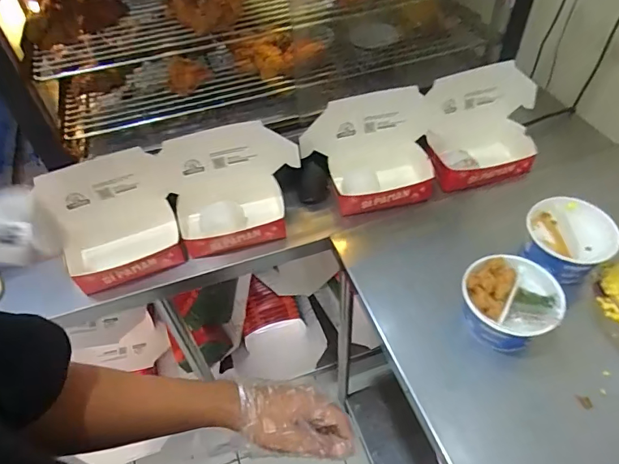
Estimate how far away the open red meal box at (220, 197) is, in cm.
80.8
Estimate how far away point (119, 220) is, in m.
0.707
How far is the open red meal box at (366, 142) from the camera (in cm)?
83.6
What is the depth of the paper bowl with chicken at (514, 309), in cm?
63.4
